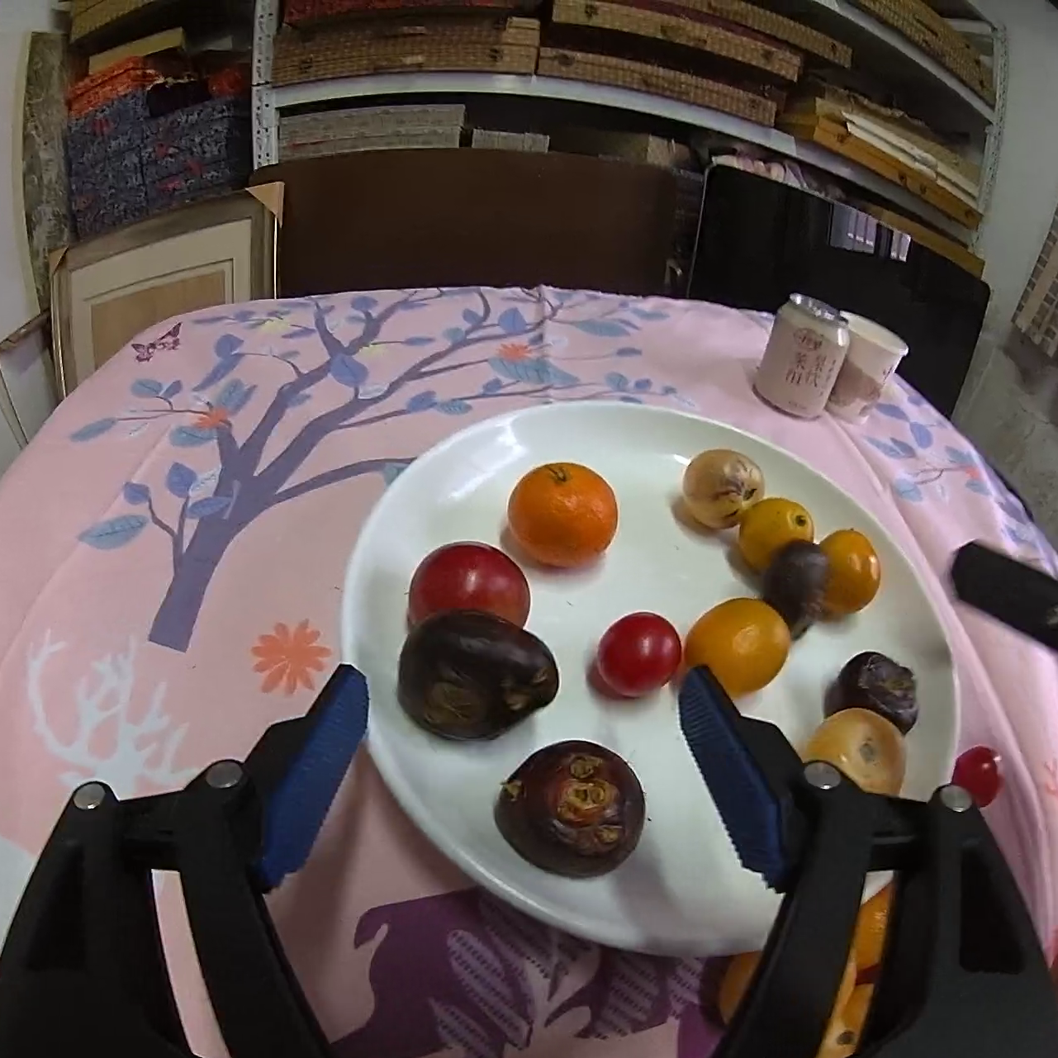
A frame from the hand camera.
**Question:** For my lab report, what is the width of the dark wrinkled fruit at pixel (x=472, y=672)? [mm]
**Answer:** 46

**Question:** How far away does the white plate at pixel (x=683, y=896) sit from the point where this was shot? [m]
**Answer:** 0.120

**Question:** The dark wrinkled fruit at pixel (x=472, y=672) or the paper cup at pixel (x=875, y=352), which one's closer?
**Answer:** dark wrinkled fruit

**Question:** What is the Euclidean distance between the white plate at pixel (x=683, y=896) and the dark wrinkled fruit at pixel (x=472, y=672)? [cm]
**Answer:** 9.5

